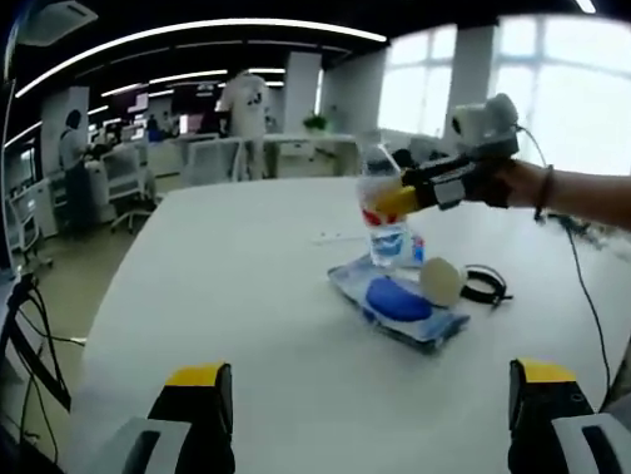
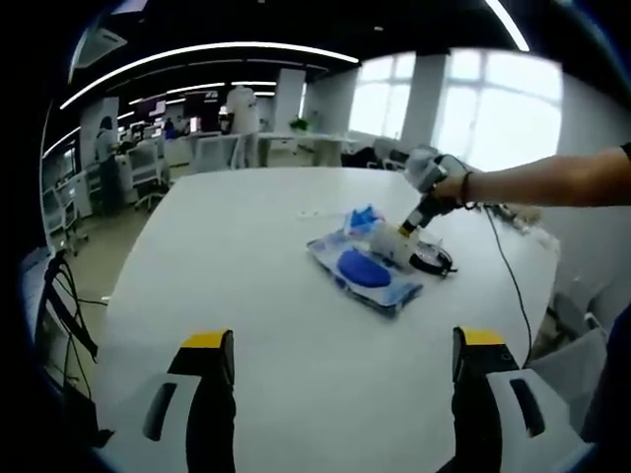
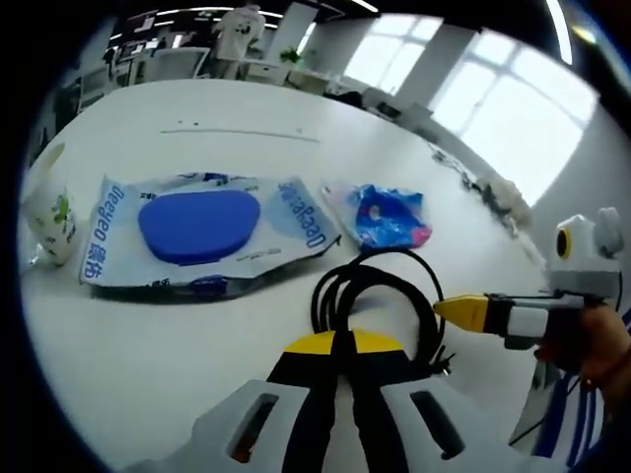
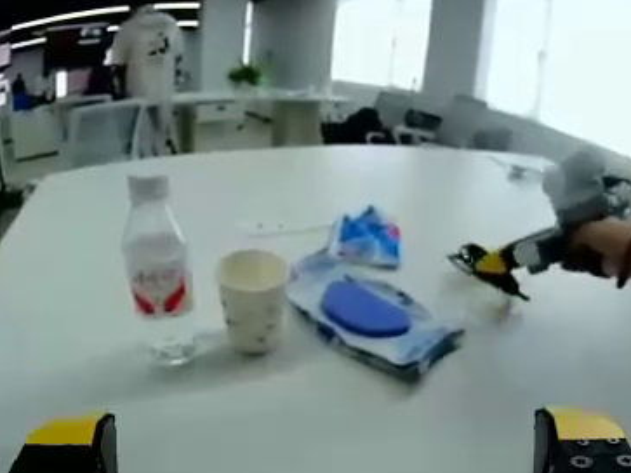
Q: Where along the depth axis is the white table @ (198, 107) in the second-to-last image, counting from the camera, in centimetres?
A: About 29.4 centimetres.
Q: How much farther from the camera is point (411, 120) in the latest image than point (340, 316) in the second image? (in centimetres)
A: 250.5 centimetres.
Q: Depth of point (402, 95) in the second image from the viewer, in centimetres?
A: About 269.3 centimetres.
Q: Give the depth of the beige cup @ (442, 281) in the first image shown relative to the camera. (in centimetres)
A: About 37.7 centimetres.
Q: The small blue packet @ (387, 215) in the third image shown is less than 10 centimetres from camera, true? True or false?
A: False.
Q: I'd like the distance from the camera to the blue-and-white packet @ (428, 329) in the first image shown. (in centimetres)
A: About 31.8 centimetres.
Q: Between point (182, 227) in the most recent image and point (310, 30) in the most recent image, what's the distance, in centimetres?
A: About 504.9 centimetres.
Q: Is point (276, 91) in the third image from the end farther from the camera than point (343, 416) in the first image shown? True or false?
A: True.
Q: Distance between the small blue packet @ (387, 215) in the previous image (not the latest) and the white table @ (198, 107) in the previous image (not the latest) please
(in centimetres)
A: About 43.0 centimetres.
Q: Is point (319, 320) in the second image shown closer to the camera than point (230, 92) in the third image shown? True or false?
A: True.
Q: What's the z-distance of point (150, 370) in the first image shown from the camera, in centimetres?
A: About 25.7 centimetres.
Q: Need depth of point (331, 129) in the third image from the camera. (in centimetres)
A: About 44.9 centimetres.
